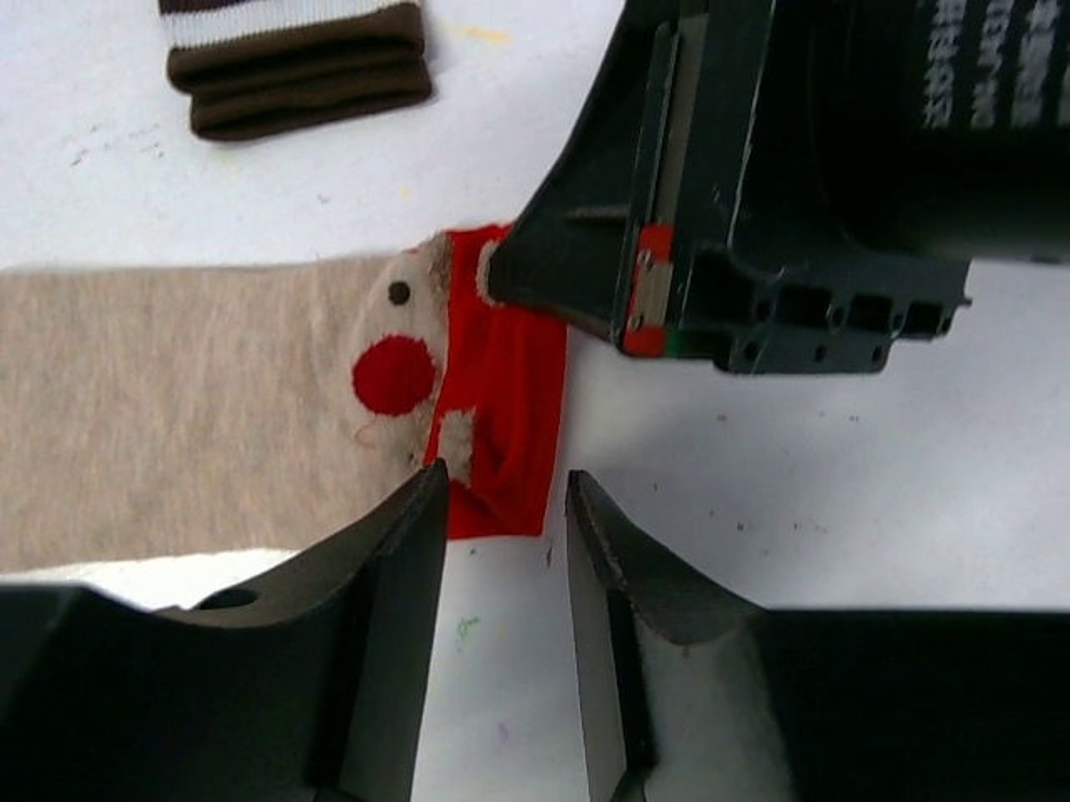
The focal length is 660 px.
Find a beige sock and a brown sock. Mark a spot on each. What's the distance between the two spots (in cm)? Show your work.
Beige sock: pixel (184, 416), depth ≈ 18.5 cm
Brown sock: pixel (264, 67), depth ≈ 18.6 cm
Gap in the image plane ≈ 10.2 cm
Depth gap = 18.6 − 18.5 = 0.1 cm
Straight-line distance = √(gap in the image plane² + depth gap²) = √(10.2² + 0.1²) = 10.2 cm
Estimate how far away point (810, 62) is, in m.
0.085
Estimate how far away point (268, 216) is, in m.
0.191
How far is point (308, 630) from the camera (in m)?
0.062
